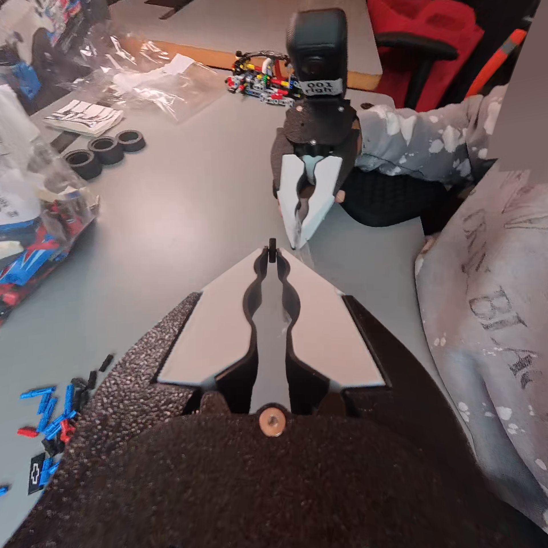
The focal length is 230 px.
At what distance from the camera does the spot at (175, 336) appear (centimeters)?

7.7 cm.

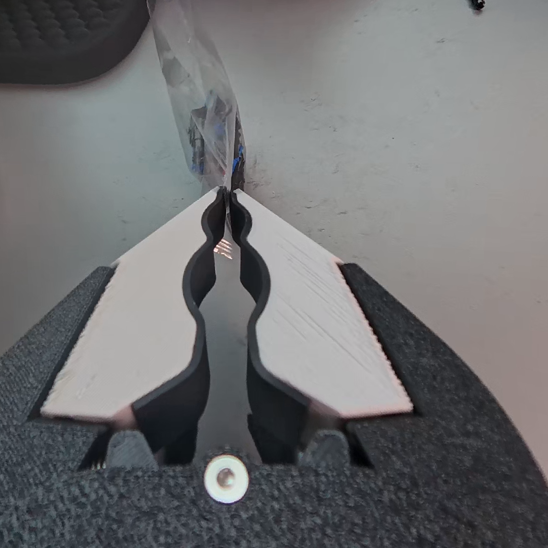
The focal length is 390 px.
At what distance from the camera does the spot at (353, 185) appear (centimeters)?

20.1 cm.

